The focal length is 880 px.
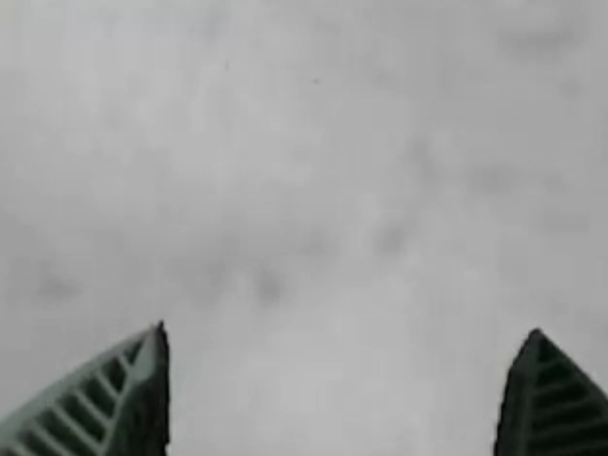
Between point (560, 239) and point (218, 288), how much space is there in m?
0.061

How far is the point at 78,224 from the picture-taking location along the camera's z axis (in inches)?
6.32

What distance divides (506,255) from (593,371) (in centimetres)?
2.4

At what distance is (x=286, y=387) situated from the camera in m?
0.160

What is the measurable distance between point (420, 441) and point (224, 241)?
49mm

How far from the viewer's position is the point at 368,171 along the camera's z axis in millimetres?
162

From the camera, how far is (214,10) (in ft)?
0.536

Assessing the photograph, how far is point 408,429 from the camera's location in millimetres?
160

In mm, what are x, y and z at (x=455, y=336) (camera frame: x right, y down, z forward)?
(26, 19, 161)

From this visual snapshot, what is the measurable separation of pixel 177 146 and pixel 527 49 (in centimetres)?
6.5

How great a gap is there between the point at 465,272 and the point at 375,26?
1.86 inches

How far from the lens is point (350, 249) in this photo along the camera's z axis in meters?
0.161

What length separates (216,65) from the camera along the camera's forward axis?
0.163 meters

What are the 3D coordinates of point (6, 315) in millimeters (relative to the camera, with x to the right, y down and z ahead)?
(-55, 16, 159)

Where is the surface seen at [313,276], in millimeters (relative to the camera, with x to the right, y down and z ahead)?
(2, 9, 161)

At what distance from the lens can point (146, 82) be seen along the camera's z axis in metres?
0.162

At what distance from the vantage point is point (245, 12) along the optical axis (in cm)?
16.3

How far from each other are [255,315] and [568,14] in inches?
3.05
